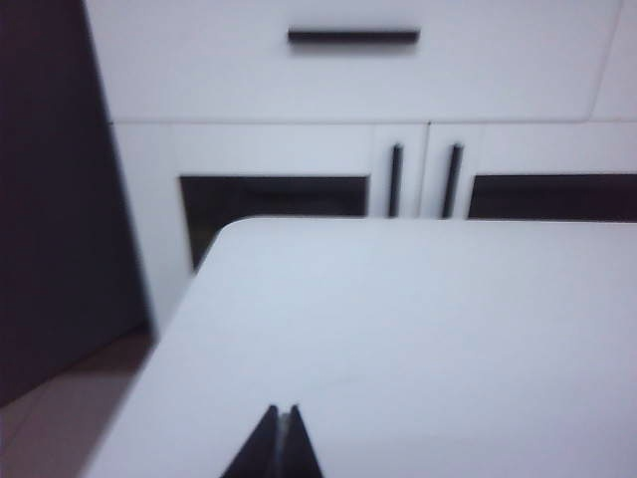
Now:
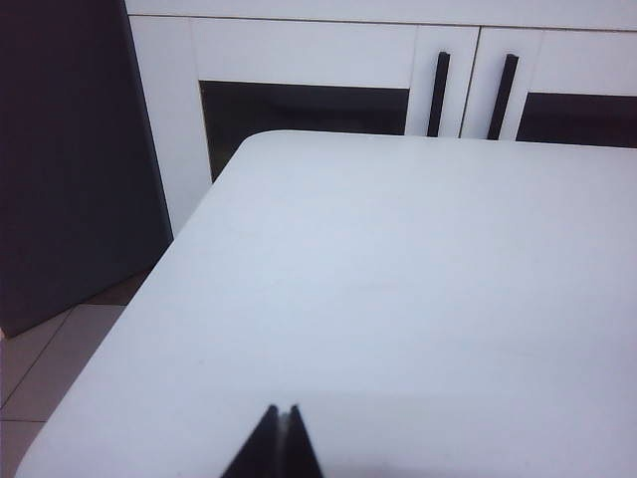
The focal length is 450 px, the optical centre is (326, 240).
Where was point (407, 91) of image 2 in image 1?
[368, 177]
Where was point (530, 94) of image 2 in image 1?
[476, 176]
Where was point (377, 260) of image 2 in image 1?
[345, 356]
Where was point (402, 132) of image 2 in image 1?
[366, 212]
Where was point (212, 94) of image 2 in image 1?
[190, 186]
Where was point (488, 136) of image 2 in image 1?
[443, 214]
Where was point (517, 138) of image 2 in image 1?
[469, 215]
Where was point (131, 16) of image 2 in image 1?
[114, 124]
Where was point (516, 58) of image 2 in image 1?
[461, 147]
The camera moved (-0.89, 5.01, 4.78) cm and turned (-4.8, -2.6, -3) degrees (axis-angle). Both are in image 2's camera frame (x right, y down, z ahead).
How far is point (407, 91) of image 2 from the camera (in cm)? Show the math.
Same point in image 1: (368, 177)
Lens distortion: small
Corrected for the turn = (368, 177) rotated by (4.8, 2.6, 3) degrees = (394, 140)
Parallax in y = 140 - 91 = 49 px
Pixels from centre = 140 - 240 = -100 px
Depth = (focal length × move down - pixels from centre × move ahead) / parallax = (450 × 5.01 - (-100) × 4.78) / 49 = (2254.5 - (-478)) / 49 = 2732.5 / 49 = 55.8 cm
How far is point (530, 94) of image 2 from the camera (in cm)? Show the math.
Same point in image 1: (476, 176)
Lens distortion: small
Corrected for the turn = (476, 176) rotated by (4.8, 2.6, 3) degrees = (506, 144)
Parallax in y = 144 - 94 = 50 px
Pixels from centre = 144 - 240 = -96 px
Depth = (focal length × move down - pixels from centre × move ahead) / parallax = (450 × 5.01 - (-96) × 4.78) / 50 = (2254.5 - (-458.88)) / 50 = 2713.38 / 50 = 54.3 cm
